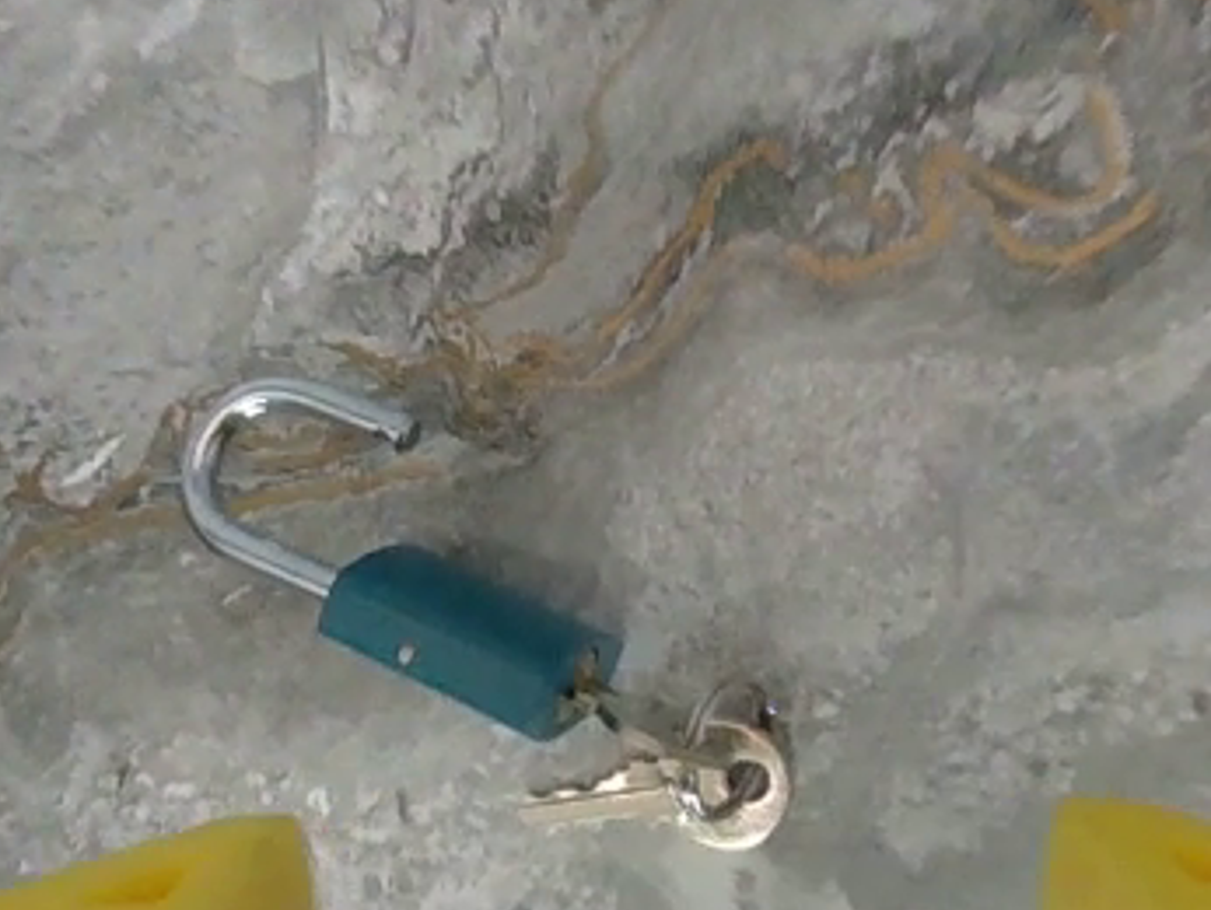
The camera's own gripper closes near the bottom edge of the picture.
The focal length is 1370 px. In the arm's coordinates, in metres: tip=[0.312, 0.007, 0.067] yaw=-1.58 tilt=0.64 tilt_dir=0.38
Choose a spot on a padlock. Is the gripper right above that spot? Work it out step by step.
Padlock: pixel (456, 631)
Spot straight below the gripper: (815, 762)
Error right in the picture ≈ -0.031 m
Error up in the picture ≈ 0.016 m
Picture right, in the arm's axes = (cos(yaw), sin(yaw)) = (cos(-1.58), sin(-1.58)) = (-0.009, -1.000)
Picture up, in the arm's axes = (-sin(yaw), cos(yaw)) = (1.000, -0.009)
Move = error right · picture right + error up · picture up = -0.031 · (-0.009, -1.000) + 0.016 · (1.000, -0.009) = (0.016, 0.031) m
Target = tip + move = (0.312, 0.007) + (0.016, 0.031) = (0.328, 0.038) m
Length of the move = √(0.016² + 0.031²) = 0.035 m
Lined up (within 0.02 m)? 0.035 ≥ 0.02, so no
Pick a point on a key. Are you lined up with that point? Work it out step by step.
Key: pixel (631, 789)
Spot straight below the gripper: (815, 762)
Error right in the picture ≈ -0.021 m
Error up in the picture ≈ -0.003 m
Picture right, in the arm's axes = (cos(yaw), sin(yaw)) = (cos(-1.58), sin(-1.58)) = (-0.009, -1.000)
Picture up, in the arm's axes = (-sin(yaw), cos(yaw)) = (1.000, -0.009)
Move = error right · picture right + error up · picture up = -0.021 · (-0.009, -1.000) + (-0.003) · (1.000, -0.009) = (-0.003, 0.021) m
Target = tip + move = (0.312, 0.007) + (-0.003, 0.021) = (0.309, 0.028) m
Length of the move = √((-0.003)² + 0.021²) = 0.021 m
Lined up (within 0.02 m)? 0.021 ≥ 0.02, so no
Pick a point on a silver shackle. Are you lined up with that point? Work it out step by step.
Silver shackle: pixel (204, 488)
Spot straight below the gripper: (815, 762)
Error right in the picture ≈ -0.074 m
Error up in the picture ≈ 0.031 m
Picture right, in the arm's axes = (cos(yaw), sin(yaw)) = (cos(-1.58), sin(-1.58)) = (-0.009, -1.000)
Picture up, in the arm's axes = (-sin(yaw), cos(yaw)) = (1.000, -0.009)
Move = error right · picture right + error up · picture up = -0.074 · (-0.009, -1.000) + 0.031 · (1.000, -0.009) = (0.032, 0.074) m
Target = tip + move = (0.312, 0.007) + (0.032, 0.074) = (0.344, 0.081) m
Length of the move = √(0.032² + 0.074²) = 0.081 m
Lined up (within 0.02 m)? 0.081 ≥ 0.02, so no
